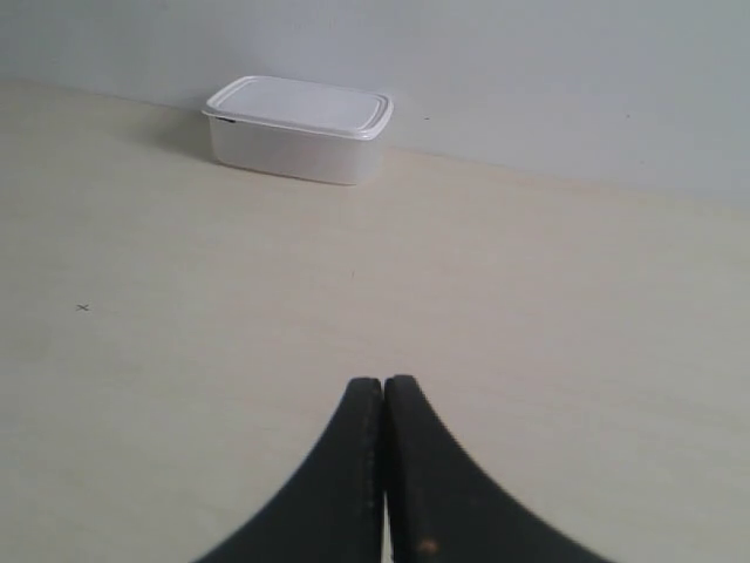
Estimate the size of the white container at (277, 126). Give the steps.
Actual size: about 18.4 cm
Edge pixels: (206, 114), (380, 142)
Size in the image = sqrt((380 - 206)^2 + (142 - 114)^2) = 176 px
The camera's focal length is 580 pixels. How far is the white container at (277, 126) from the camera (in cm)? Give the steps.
Depth = focal length * actual size / size in the image = 580 * 18.4 / 176 = 60.6 cm
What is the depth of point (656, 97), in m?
0.620
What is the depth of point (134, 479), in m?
0.310
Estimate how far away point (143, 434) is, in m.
0.334
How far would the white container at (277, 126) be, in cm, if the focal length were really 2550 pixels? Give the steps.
Depth = focal length * actual size / size in the image = 2550 * 18.4 / 176 = 266.6 cm
